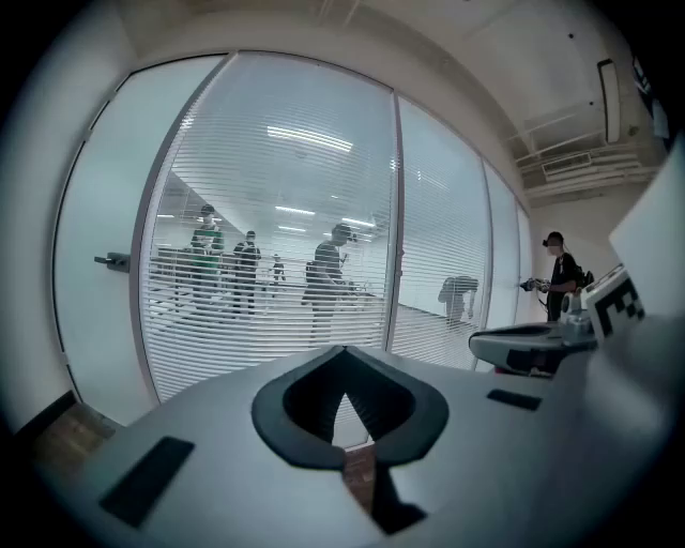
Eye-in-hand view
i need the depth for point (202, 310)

441 millimeters

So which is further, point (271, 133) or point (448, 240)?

Point (448, 240)

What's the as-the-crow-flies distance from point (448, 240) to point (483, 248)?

464 millimeters

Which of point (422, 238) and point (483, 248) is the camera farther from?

Point (483, 248)

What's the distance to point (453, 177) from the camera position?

868 millimeters

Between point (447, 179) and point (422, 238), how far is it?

513 millimeters

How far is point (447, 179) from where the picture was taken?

846 millimeters

